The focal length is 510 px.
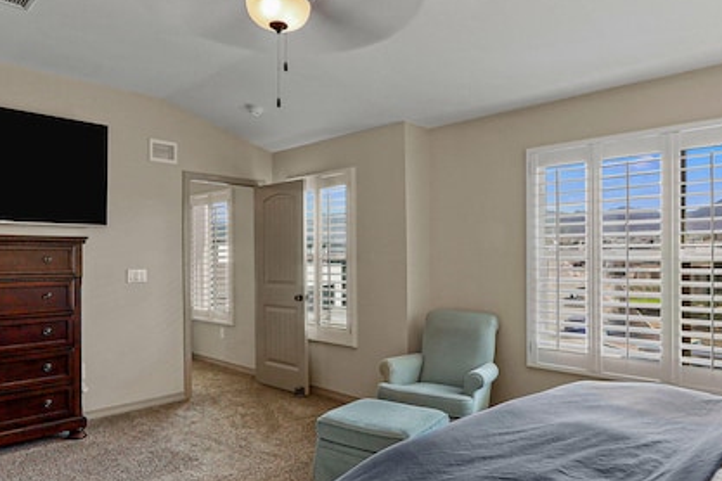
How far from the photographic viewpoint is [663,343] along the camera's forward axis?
10.1 ft

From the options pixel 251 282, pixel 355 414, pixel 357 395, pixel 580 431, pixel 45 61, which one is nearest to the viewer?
pixel 580 431

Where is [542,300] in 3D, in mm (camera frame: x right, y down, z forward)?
(1342, 441, 3693)

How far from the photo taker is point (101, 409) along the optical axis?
4.30 meters

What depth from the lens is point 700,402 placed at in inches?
75.3

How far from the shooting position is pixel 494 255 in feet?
13.1

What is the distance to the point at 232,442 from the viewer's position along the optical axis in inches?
147

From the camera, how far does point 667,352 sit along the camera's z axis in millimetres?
3076

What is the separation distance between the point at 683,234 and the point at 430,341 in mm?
1939

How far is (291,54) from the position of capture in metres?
3.52

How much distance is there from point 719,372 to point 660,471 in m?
2.07

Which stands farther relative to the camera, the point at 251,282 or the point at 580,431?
the point at 251,282

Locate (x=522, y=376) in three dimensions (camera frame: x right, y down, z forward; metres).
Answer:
(1.23, 1.04, 3.82)

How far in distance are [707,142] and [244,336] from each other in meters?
4.81

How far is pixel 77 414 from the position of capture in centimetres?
384

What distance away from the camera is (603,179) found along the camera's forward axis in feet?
11.1

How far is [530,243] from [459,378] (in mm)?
1143

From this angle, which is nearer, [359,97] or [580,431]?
[580,431]

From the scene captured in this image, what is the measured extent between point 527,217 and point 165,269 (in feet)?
10.4

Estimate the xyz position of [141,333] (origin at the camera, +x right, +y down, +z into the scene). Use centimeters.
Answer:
(-190, 81, 455)

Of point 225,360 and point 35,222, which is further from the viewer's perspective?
point 225,360

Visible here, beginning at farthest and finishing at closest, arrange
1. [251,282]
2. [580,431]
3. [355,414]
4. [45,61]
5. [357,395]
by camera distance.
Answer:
[251,282], [357,395], [45,61], [355,414], [580,431]

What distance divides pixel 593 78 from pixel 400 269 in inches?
79.7
